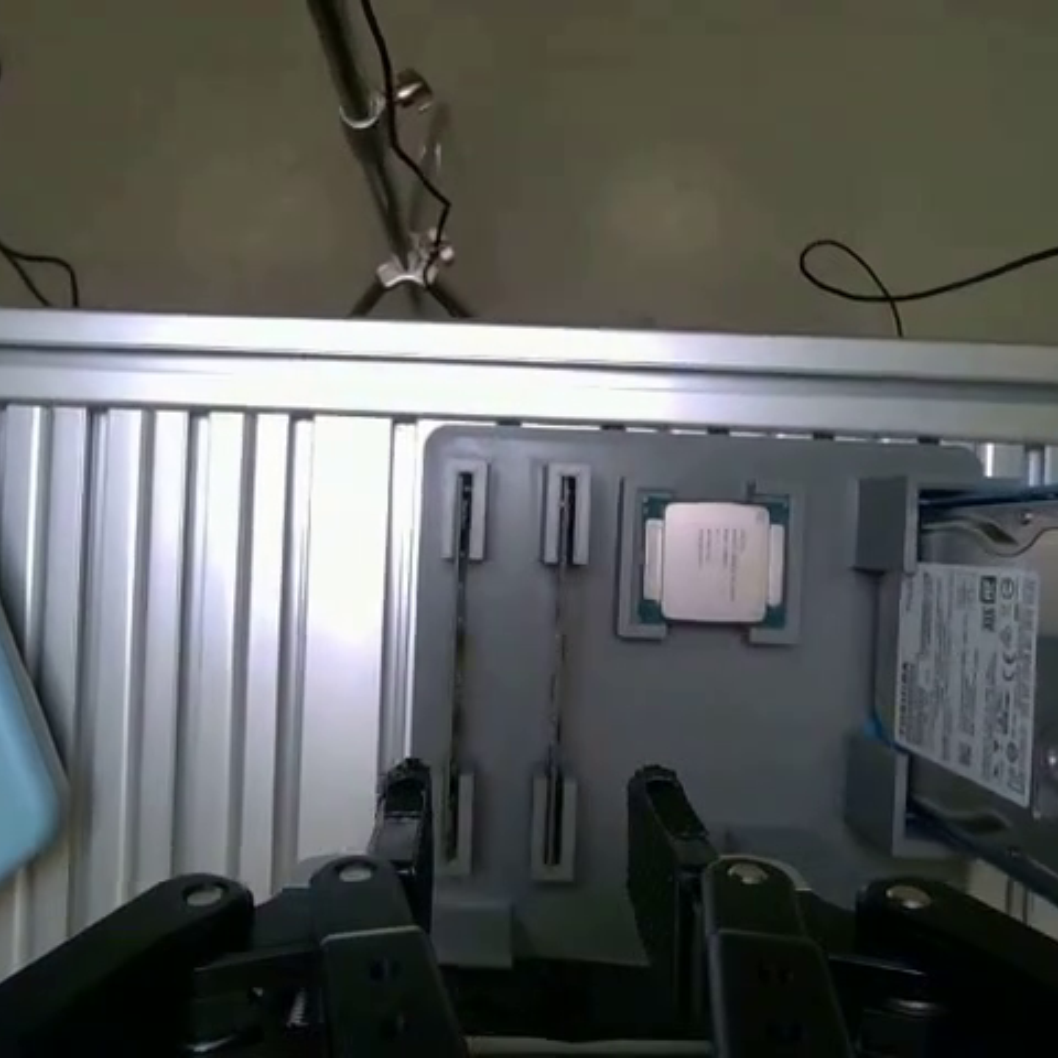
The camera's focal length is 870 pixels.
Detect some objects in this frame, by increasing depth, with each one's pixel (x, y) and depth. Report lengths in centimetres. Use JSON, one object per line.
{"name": "gray plastic tray", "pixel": [757, 728], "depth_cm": 31.9}
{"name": "metal tripod stand", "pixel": [415, 263], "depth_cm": 79.2}

